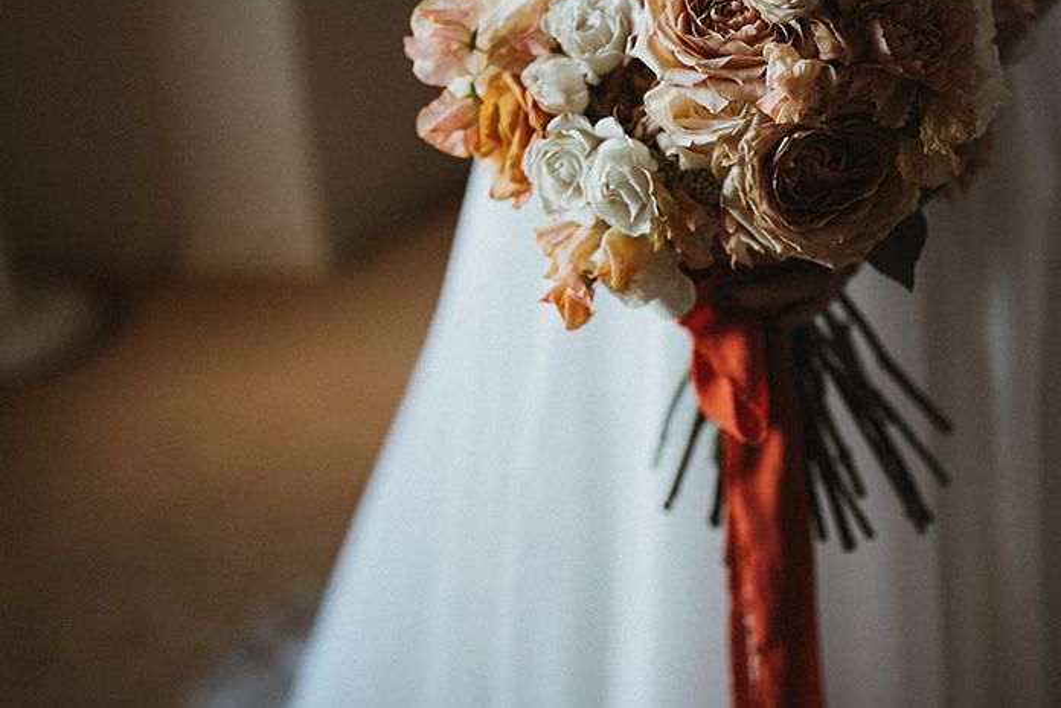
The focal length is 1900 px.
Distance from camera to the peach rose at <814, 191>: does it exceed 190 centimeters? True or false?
False

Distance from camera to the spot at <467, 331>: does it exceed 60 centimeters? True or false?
True

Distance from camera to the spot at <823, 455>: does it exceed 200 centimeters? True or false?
False

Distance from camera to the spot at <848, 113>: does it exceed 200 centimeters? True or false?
False

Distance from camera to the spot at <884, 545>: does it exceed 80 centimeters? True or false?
True

